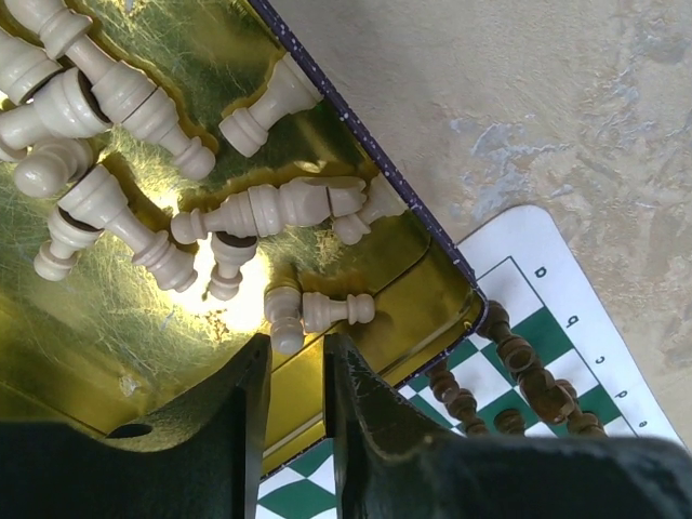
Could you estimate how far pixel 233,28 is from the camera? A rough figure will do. 14 cm.
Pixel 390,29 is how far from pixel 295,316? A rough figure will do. 10 cm.
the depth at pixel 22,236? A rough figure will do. 15 cm.
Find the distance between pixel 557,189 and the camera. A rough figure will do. 19 cm.
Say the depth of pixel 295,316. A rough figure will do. 18 cm.
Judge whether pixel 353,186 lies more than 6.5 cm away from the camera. Yes.
